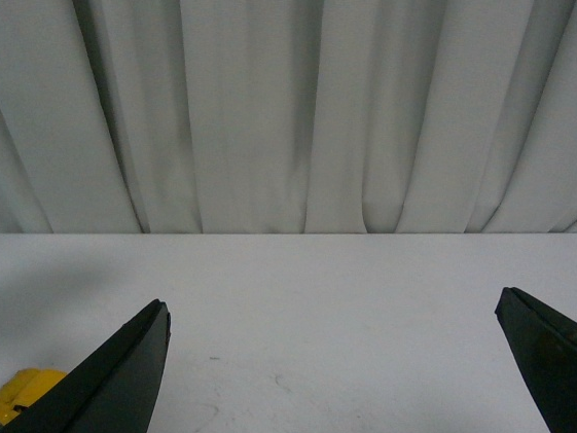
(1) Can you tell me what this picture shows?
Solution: Two dark gripper fingers are spread apart over a mostly bare white surface, with a yellow object partly visible at the lower left and a pale grey curtain behind.
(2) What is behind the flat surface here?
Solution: A pale grey curtain hangs behind the white surface.
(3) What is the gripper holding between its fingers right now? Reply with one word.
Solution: Nothing
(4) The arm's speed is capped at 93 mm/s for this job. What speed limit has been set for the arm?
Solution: 93 mm/s
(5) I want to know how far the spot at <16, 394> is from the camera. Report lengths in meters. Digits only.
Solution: 0.345
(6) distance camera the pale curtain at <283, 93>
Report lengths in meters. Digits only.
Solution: 0.458
